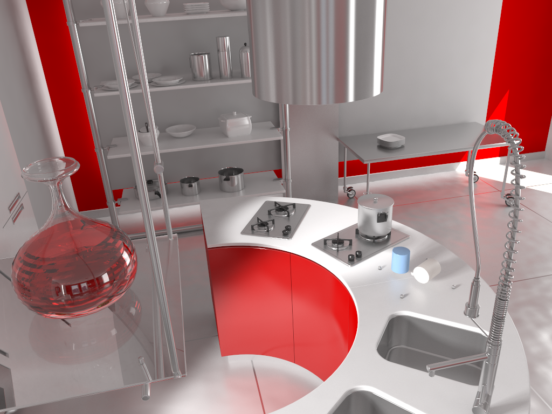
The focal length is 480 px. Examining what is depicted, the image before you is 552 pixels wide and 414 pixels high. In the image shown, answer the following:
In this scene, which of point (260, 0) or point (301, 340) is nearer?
point (260, 0)

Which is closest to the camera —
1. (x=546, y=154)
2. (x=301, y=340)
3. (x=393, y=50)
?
(x=301, y=340)

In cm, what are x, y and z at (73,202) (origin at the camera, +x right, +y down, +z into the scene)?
(-202, -4, 476)

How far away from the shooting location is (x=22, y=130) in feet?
11.7

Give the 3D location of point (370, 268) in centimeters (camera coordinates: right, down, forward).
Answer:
(45, 29, 230)

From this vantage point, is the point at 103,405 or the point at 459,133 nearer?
the point at 103,405

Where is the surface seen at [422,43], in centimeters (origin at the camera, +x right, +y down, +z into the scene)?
(144, -160, 469)

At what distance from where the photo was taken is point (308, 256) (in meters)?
2.43

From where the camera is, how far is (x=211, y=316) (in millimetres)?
3424

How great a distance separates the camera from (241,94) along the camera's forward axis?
451 centimetres

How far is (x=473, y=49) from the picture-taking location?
482cm

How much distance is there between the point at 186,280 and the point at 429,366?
276 centimetres

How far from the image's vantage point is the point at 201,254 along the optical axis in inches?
166

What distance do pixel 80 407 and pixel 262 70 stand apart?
2.14 m

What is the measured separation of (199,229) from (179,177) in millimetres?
563

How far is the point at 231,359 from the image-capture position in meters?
3.00

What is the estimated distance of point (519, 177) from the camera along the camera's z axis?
1.18m

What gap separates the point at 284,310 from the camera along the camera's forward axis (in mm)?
2703

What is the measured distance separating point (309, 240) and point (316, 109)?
2386 mm

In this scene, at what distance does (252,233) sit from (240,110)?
2.20 metres

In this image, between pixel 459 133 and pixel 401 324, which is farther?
pixel 459 133

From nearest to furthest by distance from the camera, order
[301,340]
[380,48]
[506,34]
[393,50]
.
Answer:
[380,48], [301,340], [393,50], [506,34]

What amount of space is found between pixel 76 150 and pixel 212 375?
2.85m
